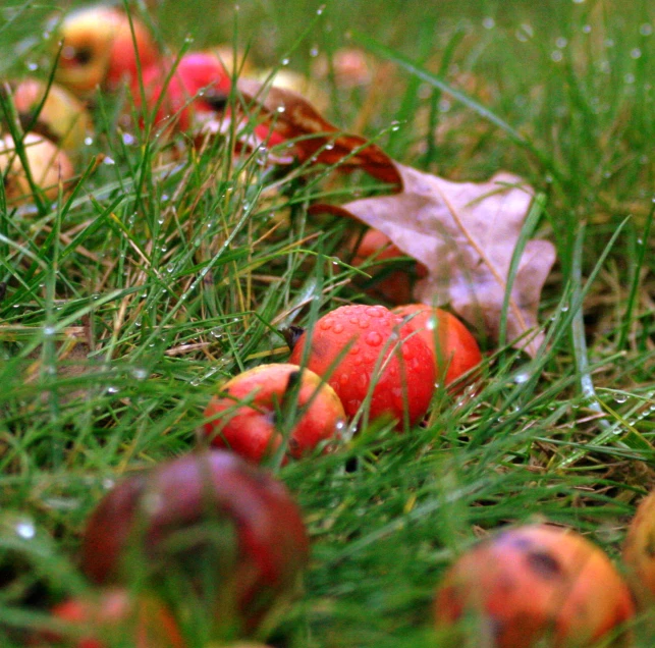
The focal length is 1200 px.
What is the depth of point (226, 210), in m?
0.33
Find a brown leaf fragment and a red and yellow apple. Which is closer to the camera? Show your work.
Brown leaf fragment: at (468, 247), depth ≈ 35.4 cm
Red and yellow apple: at (535, 591), depth ≈ 20.2 cm
Comparison: 20.2 < 35.4
Closer: red and yellow apple
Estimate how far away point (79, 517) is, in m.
0.22
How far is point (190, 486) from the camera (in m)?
0.20
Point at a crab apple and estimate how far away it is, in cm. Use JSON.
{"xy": [202, 538], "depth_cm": 20.0}
